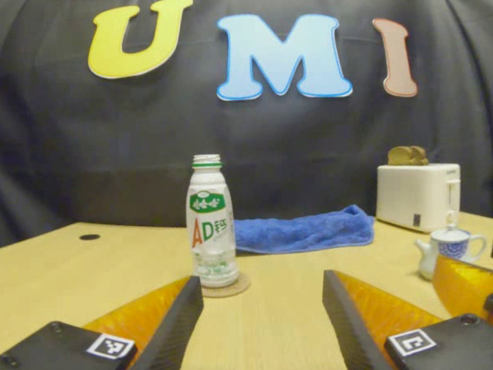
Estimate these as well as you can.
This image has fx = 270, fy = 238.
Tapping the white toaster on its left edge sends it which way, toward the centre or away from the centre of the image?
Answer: away from the centre
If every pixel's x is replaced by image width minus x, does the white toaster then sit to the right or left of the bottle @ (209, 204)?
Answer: left
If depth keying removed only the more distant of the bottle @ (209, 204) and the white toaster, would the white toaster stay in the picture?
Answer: no
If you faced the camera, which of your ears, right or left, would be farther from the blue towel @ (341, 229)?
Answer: right
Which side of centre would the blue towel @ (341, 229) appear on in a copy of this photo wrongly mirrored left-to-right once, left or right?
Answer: left
